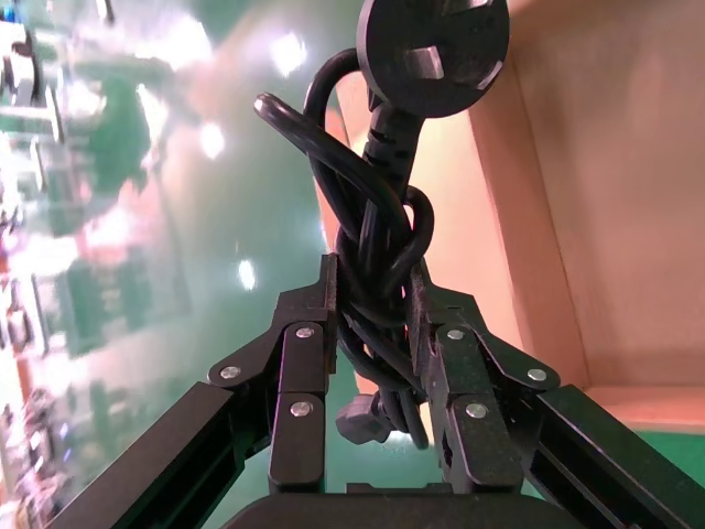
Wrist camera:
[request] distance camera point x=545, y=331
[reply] Close to 29.9 centimetres.
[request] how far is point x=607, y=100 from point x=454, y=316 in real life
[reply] Straight line: 22.4 centimetres.
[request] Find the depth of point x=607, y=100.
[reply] It's 28.4 centimetres away.
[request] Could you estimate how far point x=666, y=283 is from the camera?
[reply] The camera is 27.5 centimetres from point x=666, y=283.
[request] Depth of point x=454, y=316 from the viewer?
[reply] Maybe 13.3 centimetres.
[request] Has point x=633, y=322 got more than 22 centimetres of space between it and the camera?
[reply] yep
